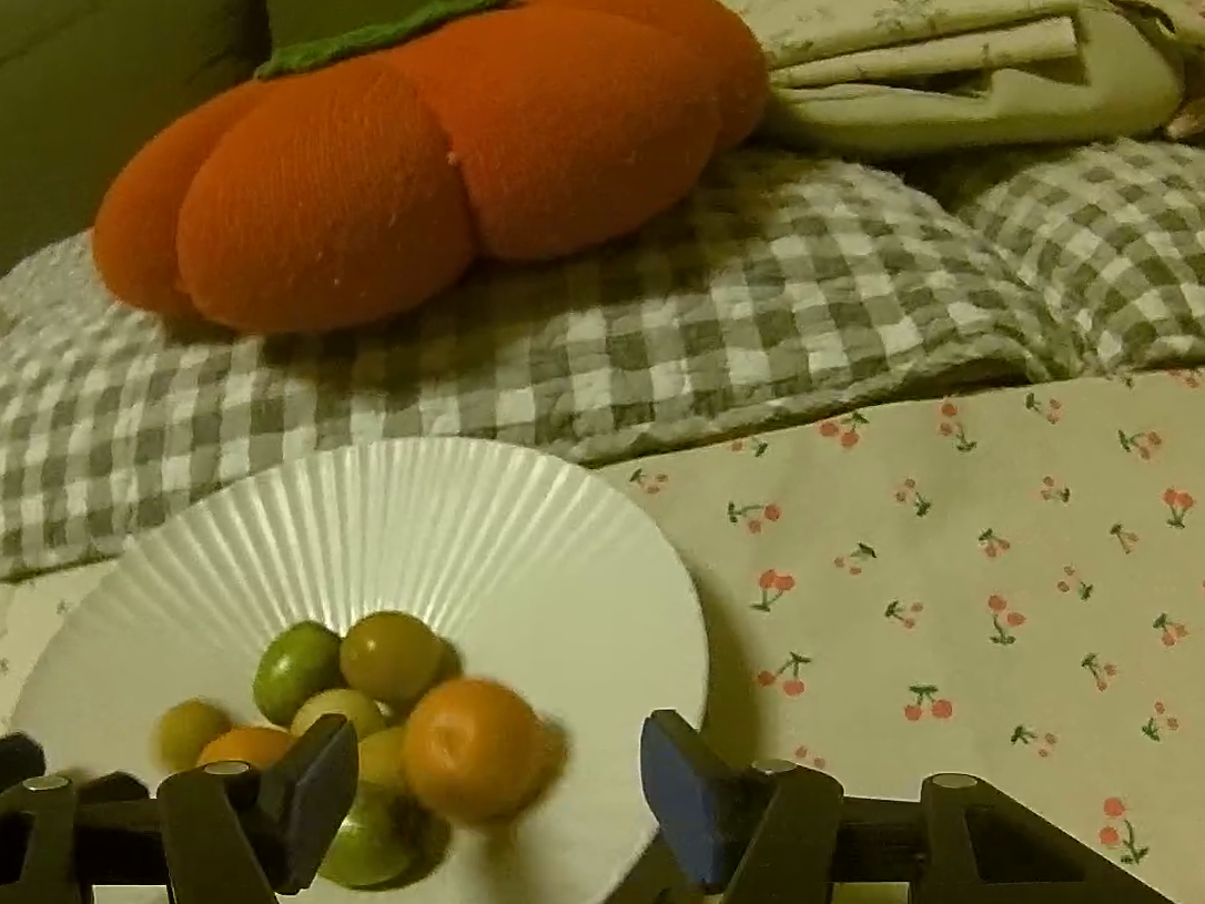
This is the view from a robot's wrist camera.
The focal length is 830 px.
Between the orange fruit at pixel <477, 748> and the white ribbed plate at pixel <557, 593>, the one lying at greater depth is the white ribbed plate.
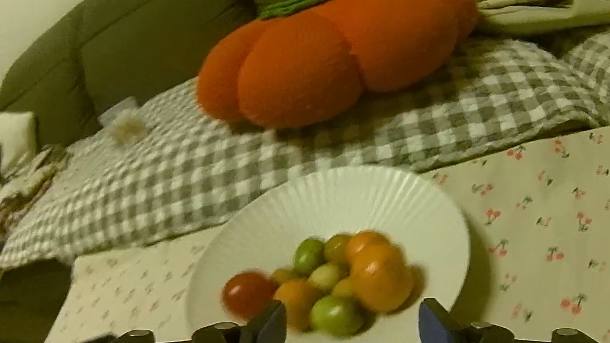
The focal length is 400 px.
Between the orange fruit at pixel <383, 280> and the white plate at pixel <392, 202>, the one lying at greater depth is the white plate.
